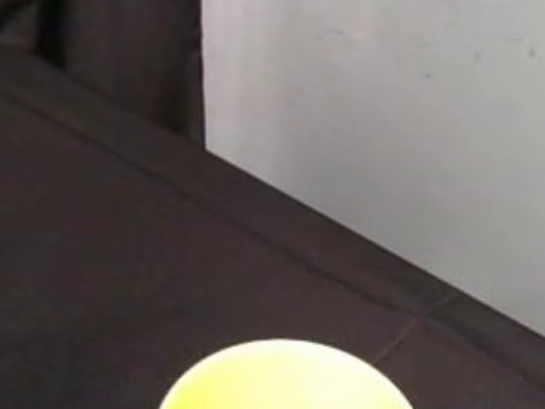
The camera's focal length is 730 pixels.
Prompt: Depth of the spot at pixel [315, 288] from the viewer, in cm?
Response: 44.0 centimetres

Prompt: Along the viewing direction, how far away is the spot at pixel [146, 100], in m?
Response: 0.826 metres

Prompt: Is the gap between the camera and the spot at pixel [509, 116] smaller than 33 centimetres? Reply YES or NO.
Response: NO

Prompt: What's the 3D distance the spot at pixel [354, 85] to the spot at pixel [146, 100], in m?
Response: 0.233 metres

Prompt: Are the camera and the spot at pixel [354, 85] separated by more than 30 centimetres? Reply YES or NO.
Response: YES

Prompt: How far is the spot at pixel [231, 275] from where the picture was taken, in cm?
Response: 44.9 centimetres

